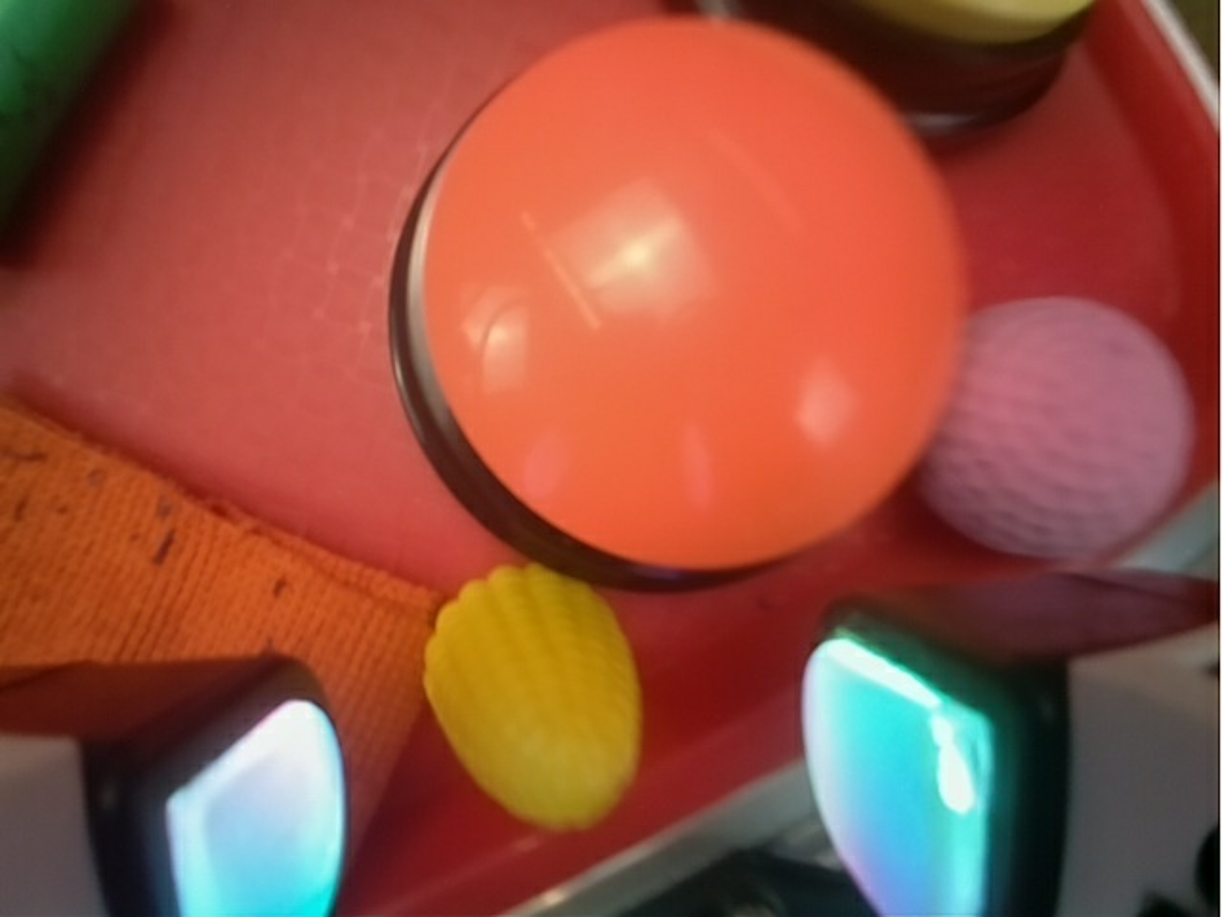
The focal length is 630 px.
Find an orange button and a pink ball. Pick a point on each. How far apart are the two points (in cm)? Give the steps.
Orange button: at (678, 289), depth ~ 7.5 cm
Pink ball: at (1060, 432), depth ~ 7.9 cm
Gap in the image plane ~ 5.4 cm
Depth gap = 7.9 - 7.5 = 0.4 cm
Distance = sqrt(gap in the image plane**2 + depth gap**2) = sqrt(5.4**2 + 0.4**2) = 5.4 cm
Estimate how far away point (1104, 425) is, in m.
0.08
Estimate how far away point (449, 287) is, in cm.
7.5
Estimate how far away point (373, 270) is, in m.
0.11
